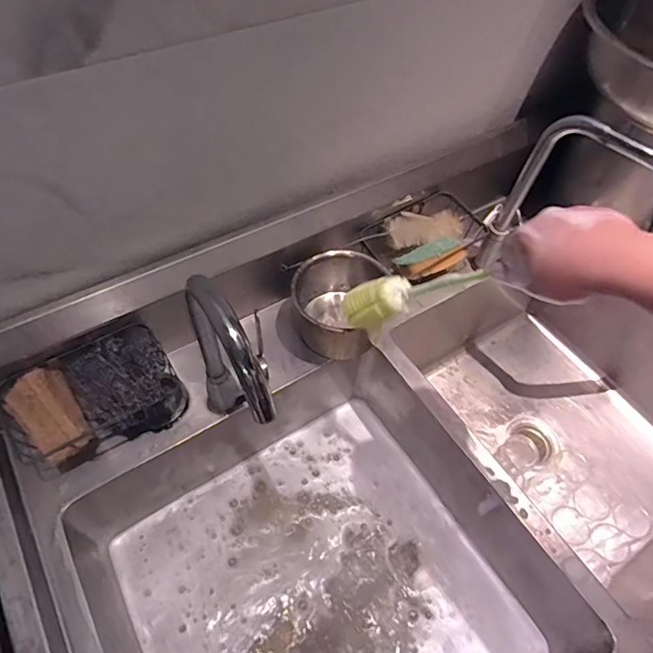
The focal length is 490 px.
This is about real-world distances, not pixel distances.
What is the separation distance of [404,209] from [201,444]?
550 mm

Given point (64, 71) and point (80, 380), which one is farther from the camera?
point (80, 380)

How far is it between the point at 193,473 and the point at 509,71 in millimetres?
938

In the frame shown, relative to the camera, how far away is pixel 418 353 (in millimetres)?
1184

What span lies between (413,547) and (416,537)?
1.7cm

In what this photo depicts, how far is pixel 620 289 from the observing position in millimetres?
379

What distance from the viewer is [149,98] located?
1.801 feet

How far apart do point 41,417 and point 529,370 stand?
0.999 metres

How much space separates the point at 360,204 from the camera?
82.5cm

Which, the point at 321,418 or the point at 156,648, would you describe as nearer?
the point at 156,648

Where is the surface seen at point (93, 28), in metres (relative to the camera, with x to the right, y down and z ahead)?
(-0.216, -0.278, 0.452)

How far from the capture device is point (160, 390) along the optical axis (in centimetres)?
61.1

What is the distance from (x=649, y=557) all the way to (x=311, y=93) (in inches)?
40.10

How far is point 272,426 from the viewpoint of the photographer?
92.5cm

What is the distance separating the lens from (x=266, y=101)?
671 mm

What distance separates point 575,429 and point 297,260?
0.737 metres

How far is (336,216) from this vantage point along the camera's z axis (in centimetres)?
80.3

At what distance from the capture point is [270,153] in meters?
0.721

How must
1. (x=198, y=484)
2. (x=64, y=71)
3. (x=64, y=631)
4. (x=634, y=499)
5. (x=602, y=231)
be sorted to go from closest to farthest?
(x=602, y=231)
(x=64, y=71)
(x=64, y=631)
(x=198, y=484)
(x=634, y=499)

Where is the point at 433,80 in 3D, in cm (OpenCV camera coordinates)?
(18.3, -42.2, 83.1)

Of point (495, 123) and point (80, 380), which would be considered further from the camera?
point (495, 123)

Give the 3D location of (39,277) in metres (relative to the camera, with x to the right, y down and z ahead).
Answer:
(-0.351, -0.061, 0.602)

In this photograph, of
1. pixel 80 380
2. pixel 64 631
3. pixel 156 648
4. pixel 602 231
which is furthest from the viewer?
pixel 156 648
